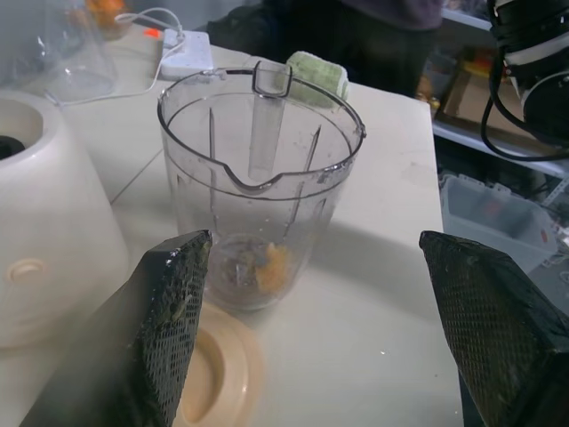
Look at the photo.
| the blender jar at 261,144 span across | 111 millimetres |
| longest extent of the blender jar at 261,144 | 180 millimetres |
